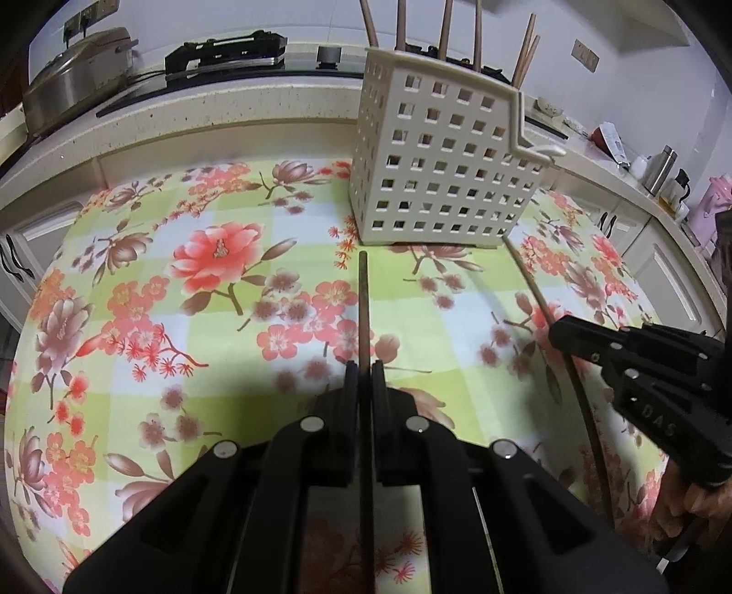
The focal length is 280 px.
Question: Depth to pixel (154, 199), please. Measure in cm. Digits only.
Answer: 23.1

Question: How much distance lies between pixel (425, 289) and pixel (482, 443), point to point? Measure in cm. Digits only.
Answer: 11.6

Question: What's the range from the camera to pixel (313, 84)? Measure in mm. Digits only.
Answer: 223

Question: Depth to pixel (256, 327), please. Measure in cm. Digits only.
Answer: 16.6

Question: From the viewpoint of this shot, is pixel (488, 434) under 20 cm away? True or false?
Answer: True.

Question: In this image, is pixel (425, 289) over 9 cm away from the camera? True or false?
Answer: True.

